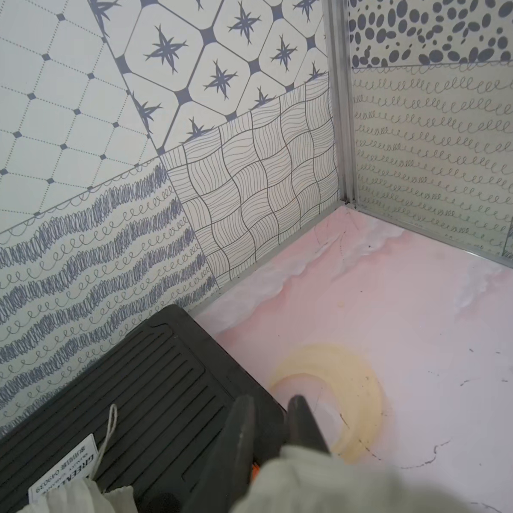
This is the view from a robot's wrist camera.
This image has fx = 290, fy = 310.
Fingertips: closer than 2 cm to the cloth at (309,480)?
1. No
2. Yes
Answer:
1
